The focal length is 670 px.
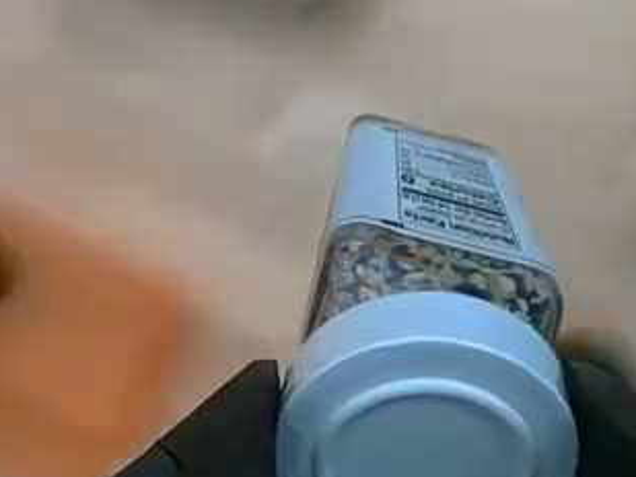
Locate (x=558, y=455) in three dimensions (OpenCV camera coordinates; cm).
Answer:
(3.3, 3.0, 8.8)

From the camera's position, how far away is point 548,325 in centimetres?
11.0

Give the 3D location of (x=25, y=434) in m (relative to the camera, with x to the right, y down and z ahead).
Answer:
(-0.177, 0.120, 0.412)

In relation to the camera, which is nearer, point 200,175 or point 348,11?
point 348,11

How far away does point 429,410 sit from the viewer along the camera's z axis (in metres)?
0.087

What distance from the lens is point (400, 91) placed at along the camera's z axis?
1.136 feet

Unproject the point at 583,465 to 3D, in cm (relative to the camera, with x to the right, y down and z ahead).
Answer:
(3.5, 3.0, 8.5)

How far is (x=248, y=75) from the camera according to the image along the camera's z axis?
36.0 centimetres

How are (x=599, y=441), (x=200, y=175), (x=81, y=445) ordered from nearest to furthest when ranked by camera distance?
1. (x=599, y=441)
2. (x=200, y=175)
3. (x=81, y=445)

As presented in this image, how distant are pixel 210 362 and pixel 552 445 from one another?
0.314 m

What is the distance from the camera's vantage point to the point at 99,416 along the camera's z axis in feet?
1.316

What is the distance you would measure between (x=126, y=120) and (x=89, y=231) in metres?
0.067

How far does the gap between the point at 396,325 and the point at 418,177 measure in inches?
2.16

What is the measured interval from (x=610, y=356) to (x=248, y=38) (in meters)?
0.255

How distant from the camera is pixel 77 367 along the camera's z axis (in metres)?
0.400

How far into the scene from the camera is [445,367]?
8.5cm

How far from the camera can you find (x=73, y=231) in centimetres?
39.0

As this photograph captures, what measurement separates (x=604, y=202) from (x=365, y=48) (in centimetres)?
14.6

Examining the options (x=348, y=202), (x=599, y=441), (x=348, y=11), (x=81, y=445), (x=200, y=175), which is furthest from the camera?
(x=81, y=445)

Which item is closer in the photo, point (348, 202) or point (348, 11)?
point (348, 202)

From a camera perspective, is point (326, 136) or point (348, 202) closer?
point (348, 202)

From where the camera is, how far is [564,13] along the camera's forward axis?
327 millimetres

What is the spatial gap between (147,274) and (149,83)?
105mm
